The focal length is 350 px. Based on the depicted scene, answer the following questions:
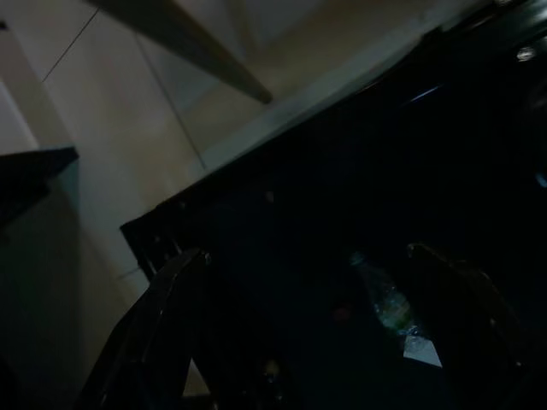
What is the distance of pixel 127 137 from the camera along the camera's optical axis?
820 mm

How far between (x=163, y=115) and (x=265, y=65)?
0.275 m

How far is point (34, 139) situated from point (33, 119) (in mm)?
55

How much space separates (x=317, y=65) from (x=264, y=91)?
0.108 metres

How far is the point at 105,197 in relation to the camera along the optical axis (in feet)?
2.920

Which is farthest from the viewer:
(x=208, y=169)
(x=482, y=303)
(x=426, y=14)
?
(x=208, y=169)

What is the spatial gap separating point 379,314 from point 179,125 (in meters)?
0.567

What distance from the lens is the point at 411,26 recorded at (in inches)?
20.28

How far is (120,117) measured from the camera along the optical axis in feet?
2.665

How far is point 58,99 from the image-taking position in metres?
0.848

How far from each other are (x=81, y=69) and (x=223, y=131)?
0.400m

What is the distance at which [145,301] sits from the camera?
8.2 centimetres

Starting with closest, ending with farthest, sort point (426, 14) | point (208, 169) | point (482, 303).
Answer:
1. point (482, 303)
2. point (426, 14)
3. point (208, 169)

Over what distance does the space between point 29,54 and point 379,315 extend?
3.339ft

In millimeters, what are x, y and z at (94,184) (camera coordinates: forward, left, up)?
(894, 469, 50)

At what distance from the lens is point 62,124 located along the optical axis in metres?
0.882

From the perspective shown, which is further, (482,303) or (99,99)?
(99,99)

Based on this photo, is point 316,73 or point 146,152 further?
point 146,152

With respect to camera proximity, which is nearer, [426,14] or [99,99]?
[426,14]

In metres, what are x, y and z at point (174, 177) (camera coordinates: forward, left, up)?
(0.817, 0.238, 0.064)

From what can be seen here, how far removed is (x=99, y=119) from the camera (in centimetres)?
83.2

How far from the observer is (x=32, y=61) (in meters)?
0.863

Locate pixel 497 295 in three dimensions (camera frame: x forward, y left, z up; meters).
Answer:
(0.078, -0.050, -0.021)
